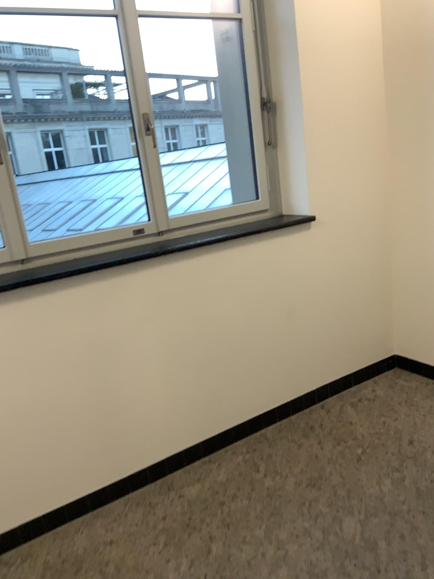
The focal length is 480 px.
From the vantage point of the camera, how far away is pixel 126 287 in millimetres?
2109

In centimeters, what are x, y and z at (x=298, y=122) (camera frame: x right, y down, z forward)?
(43, -84, 250)

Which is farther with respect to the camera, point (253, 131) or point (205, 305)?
point (253, 131)

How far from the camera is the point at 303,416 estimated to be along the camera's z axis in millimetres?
2701

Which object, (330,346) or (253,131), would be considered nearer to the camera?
(253,131)

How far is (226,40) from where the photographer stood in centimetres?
269

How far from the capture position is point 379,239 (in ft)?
9.65

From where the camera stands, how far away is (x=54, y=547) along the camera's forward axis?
1970 mm

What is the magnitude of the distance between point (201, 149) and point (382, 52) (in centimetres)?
220

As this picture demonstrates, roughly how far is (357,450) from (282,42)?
205cm

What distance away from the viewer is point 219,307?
7.82ft

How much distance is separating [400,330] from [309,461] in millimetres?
1199

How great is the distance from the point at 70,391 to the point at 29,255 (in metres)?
0.61

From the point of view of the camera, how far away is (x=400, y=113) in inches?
105

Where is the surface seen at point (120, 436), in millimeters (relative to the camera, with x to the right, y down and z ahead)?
(-439, 700, 2199)

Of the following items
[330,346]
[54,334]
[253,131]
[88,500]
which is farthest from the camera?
[330,346]

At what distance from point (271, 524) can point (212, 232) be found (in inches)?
53.4

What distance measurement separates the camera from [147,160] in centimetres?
229

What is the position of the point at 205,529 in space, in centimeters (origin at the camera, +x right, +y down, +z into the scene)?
(-4, 100, 197)

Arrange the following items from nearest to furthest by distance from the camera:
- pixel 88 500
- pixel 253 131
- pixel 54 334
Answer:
pixel 54 334
pixel 88 500
pixel 253 131

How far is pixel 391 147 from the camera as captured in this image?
281 cm

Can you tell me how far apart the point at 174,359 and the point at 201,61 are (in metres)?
3.15
